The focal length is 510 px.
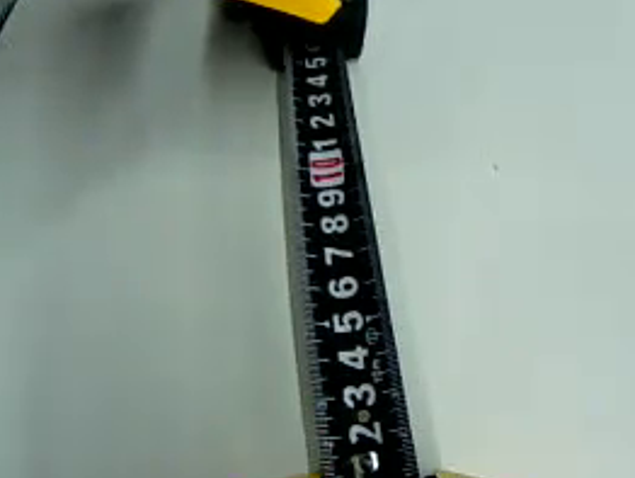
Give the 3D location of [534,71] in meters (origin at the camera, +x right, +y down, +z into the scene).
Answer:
(0.086, -0.067, 0.185)

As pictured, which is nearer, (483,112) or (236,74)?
(483,112)

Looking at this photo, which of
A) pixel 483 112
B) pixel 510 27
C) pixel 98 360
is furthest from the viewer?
pixel 510 27

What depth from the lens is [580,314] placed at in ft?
0.457

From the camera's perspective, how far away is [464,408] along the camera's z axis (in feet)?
0.434

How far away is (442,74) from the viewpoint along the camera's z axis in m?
0.189

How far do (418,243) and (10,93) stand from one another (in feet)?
0.695

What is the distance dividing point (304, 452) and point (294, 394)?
0.055 feet

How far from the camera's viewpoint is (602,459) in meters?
0.119

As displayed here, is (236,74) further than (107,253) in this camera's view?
Yes

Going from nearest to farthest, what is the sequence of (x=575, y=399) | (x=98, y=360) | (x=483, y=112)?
(x=575, y=399), (x=98, y=360), (x=483, y=112)

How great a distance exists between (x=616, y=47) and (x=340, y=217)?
6.00 inches

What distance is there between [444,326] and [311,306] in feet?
0.129

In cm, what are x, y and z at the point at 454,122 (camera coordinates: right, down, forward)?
(4.9, -4.2, 17.7)

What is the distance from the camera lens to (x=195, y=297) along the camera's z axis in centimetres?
15.8

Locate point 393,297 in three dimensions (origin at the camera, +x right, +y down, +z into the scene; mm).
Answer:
(22, 17, 150)

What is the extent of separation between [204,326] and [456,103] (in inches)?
4.66

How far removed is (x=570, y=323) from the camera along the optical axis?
0.455 feet

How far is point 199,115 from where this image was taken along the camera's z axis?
0.632ft

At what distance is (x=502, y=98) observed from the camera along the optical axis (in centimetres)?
18.0

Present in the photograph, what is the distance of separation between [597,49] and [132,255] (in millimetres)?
205

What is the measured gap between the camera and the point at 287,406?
13.9 centimetres

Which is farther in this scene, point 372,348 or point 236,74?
point 236,74
